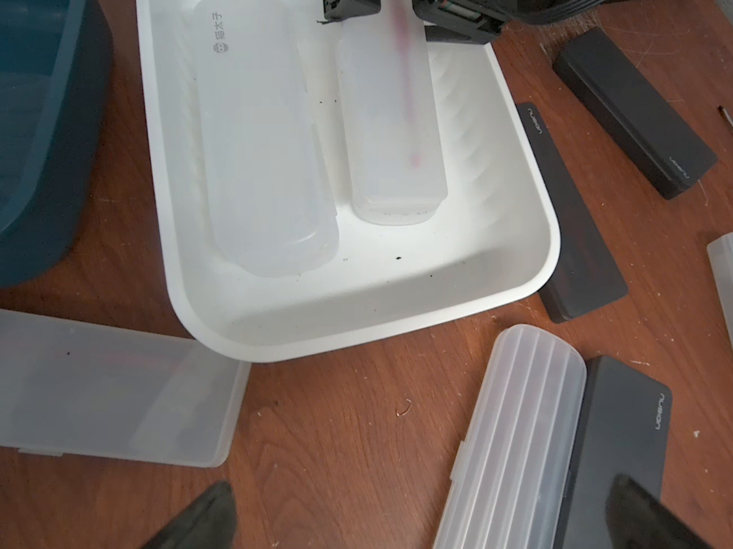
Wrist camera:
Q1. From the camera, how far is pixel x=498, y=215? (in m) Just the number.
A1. 0.305

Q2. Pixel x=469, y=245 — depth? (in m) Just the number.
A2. 0.315

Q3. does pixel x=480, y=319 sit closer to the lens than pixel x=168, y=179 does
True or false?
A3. false

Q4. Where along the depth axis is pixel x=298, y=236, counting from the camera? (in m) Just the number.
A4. 0.266

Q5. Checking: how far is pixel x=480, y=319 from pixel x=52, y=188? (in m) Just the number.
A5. 0.288

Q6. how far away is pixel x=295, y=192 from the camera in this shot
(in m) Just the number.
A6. 0.272

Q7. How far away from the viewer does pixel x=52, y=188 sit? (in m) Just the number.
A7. 0.245

